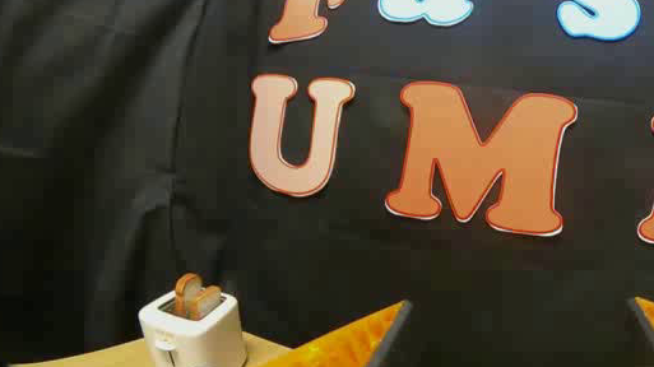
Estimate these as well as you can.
- What's the depth of point (421, 251) in this frame in cm? Digits only.
= 79.5
- Hey, which is nearer the camera, point (297, 10) or point (431, 325)?
= point (431, 325)
- Can you tell how far point (404, 185) is from the camera in cm? Digits only.
= 79.5
- Okay, how far behind point (288, 363) does point (645, 56) sit in cm? Digits only.
= 47.4
- So how far away from us is point (361, 148) in this picture in cm? Digits only.
= 85.5
